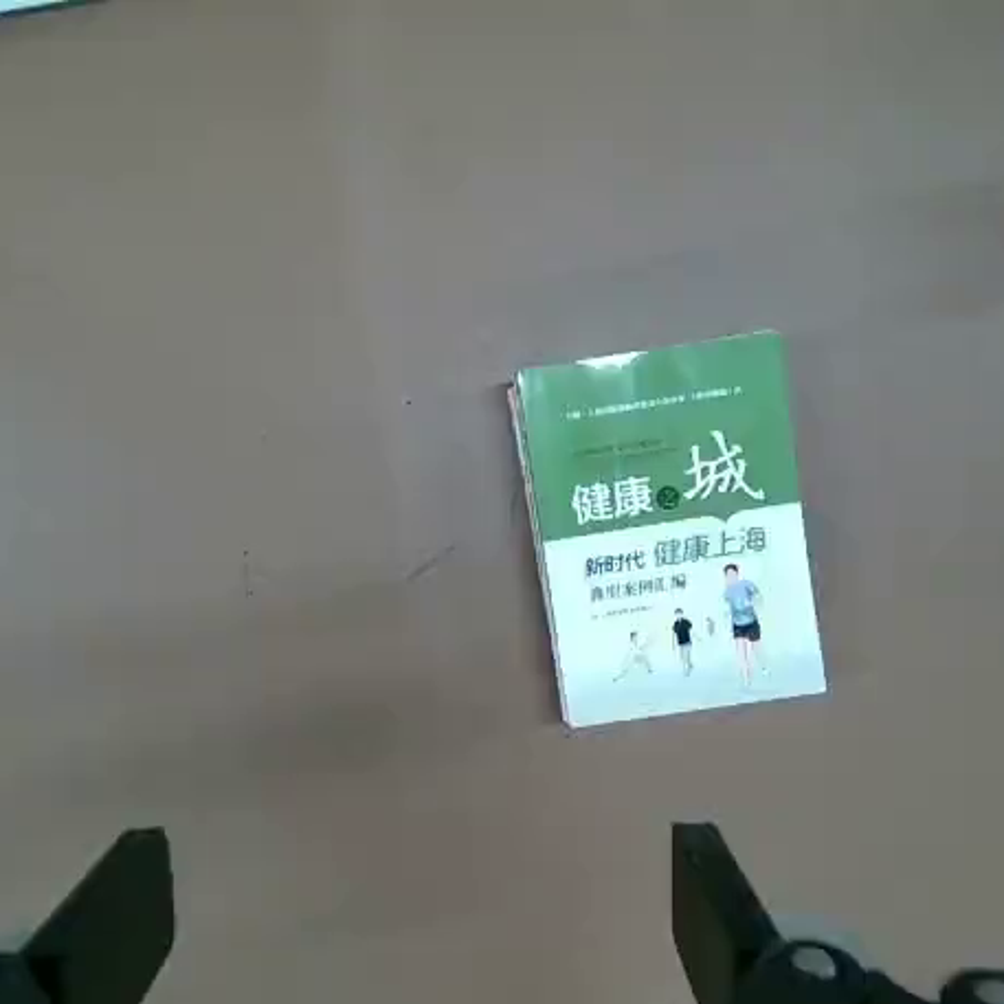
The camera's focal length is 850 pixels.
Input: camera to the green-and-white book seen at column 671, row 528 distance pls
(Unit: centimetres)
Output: 56 centimetres
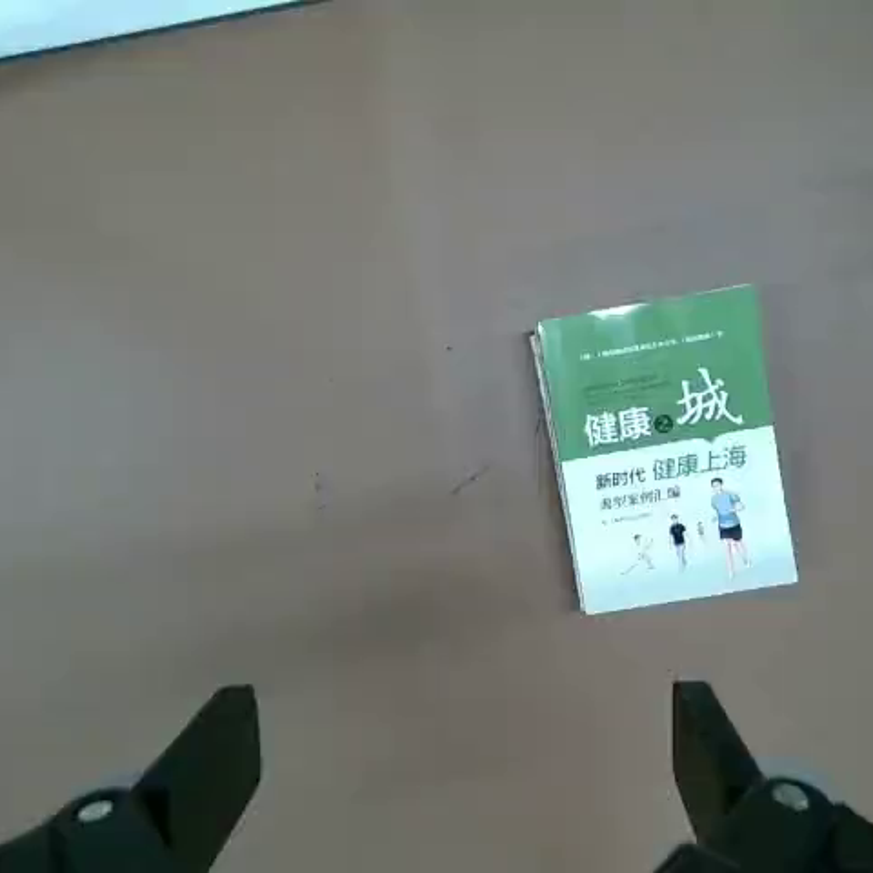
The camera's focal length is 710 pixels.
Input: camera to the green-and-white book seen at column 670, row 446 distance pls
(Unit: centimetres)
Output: 56 centimetres
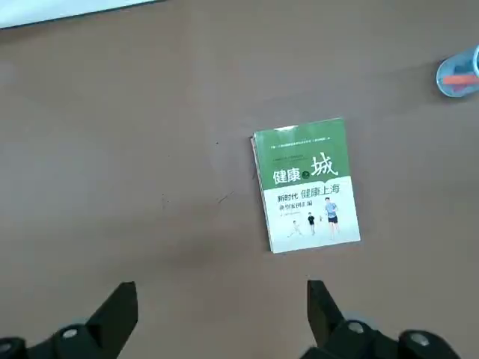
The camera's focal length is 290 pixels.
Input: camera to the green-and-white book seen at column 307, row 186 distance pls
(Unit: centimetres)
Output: 56 centimetres
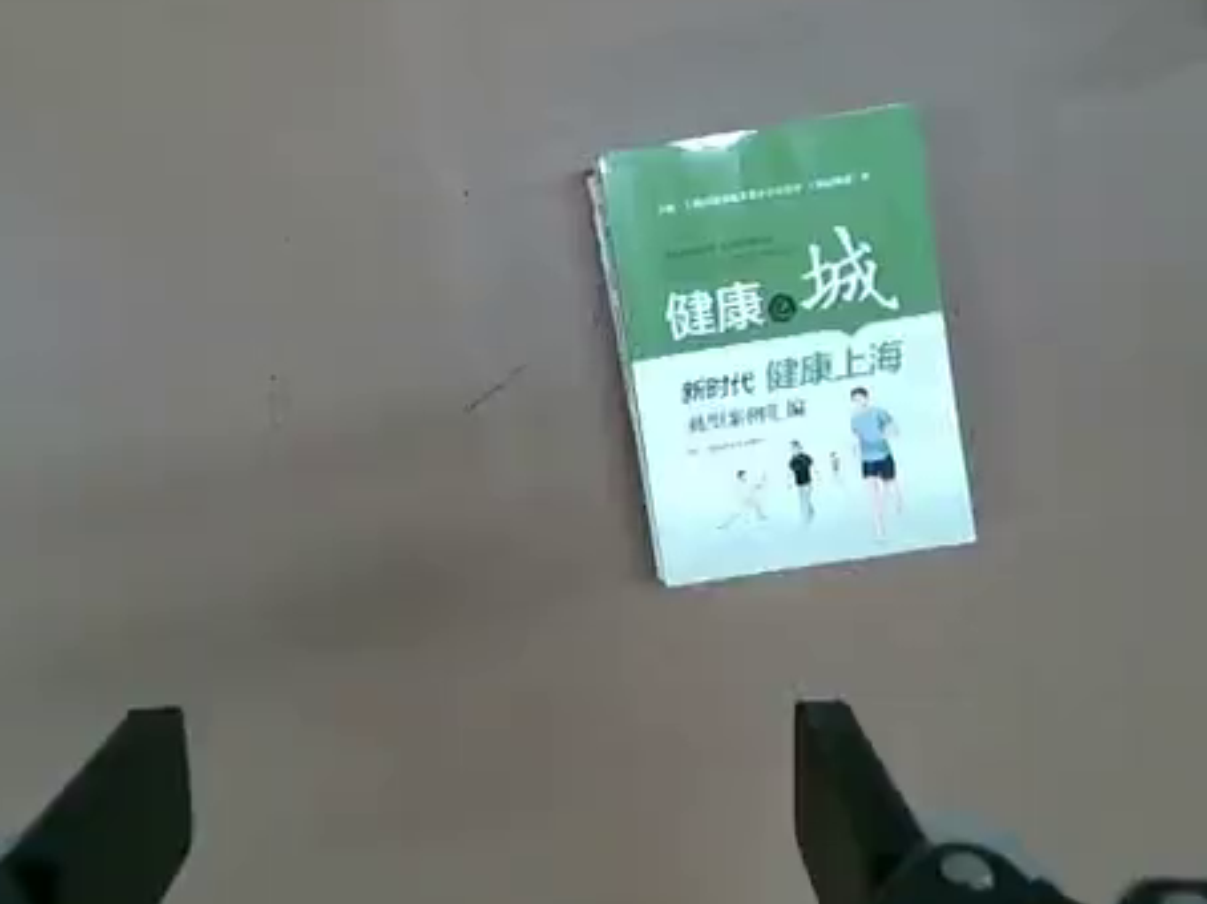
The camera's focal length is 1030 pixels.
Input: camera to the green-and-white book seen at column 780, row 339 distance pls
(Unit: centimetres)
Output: 56 centimetres
